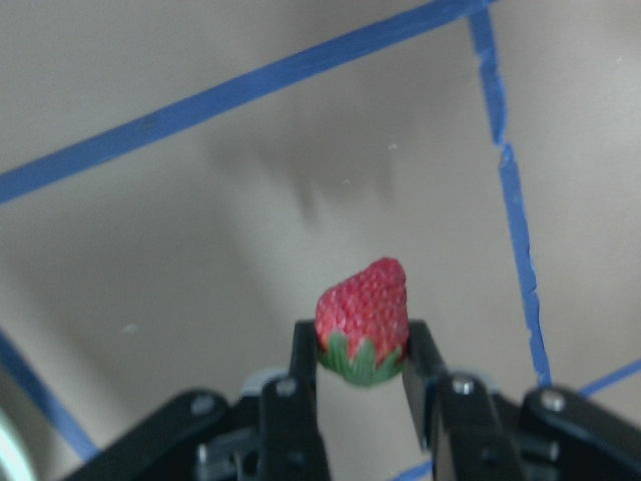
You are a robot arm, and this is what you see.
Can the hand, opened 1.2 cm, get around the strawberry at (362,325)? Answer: no
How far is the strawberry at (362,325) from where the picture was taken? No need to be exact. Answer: 14 cm
